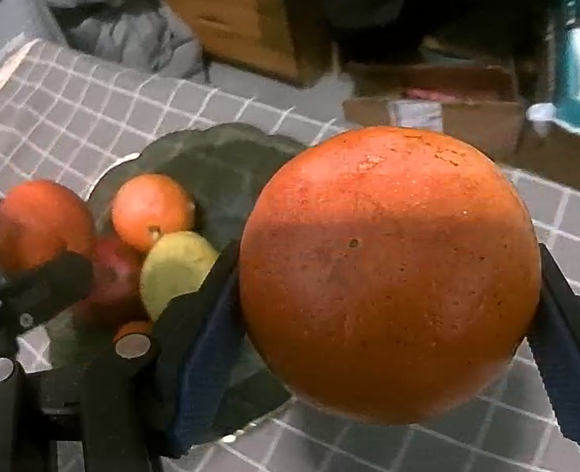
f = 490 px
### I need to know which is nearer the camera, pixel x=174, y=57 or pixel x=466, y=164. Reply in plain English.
Pixel x=466, y=164, I think.

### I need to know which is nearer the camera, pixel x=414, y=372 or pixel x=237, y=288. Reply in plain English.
Pixel x=414, y=372, I think.

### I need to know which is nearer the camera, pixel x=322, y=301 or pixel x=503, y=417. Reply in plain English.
Pixel x=322, y=301, I think.

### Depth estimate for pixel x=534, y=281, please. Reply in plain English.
About 8.5 centimeters.

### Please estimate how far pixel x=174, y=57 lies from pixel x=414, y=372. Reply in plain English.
About 97.6 centimeters.

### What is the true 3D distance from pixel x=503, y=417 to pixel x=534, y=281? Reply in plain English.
22.7 centimeters or so.

